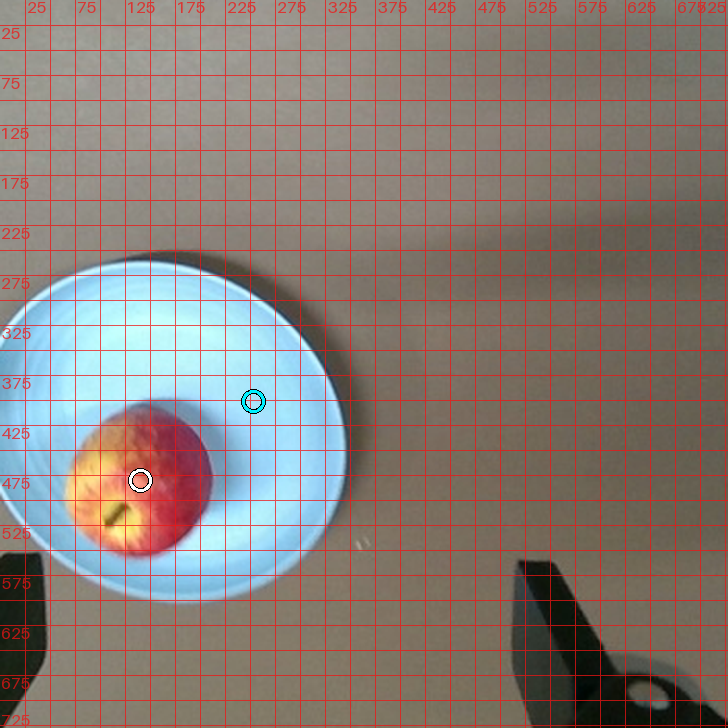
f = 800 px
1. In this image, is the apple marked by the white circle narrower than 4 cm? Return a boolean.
false
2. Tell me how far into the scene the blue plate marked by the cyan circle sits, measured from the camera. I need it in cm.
It's 43.5 cm away.
